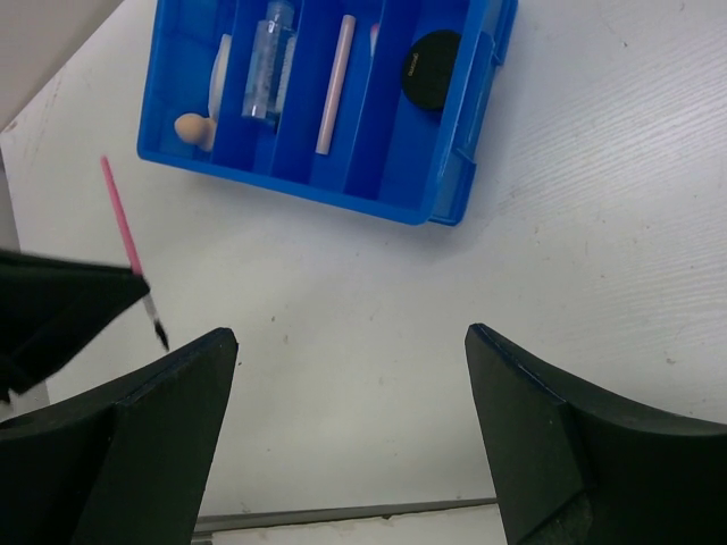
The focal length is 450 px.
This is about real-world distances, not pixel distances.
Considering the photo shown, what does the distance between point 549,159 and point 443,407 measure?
0.734ft

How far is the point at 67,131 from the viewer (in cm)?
69.4

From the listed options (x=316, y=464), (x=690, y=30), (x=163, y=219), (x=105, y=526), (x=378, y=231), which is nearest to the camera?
(x=105, y=526)

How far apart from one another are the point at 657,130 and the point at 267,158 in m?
0.359

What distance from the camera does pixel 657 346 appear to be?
1.028ft

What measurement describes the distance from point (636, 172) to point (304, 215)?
0.296m

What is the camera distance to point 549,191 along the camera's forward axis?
347 mm

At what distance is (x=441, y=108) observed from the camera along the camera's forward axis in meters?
0.358

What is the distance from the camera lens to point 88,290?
0.820 feet

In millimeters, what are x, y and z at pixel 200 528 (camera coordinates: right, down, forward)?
(-205, 314, 552)

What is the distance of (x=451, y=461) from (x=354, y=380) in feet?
0.377

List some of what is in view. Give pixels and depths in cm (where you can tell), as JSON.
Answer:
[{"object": "tray", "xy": [285, 193]}, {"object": "beige sponge", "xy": [191, 128], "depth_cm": 48.1}, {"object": "pale pink stick", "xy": [334, 86], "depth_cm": 42.7}, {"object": "clear vial", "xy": [270, 63]}, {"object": "round black compact", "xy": [433, 69], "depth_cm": 35.8}]

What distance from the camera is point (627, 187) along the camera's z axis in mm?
321

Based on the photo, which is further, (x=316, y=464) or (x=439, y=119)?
(x=316, y=464)

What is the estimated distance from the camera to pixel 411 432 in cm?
41.0

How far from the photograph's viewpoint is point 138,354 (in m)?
0.609

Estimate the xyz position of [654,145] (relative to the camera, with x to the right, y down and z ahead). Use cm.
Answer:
(20.3, -9.1, 31.2)

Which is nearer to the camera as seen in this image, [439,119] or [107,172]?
[439,119]
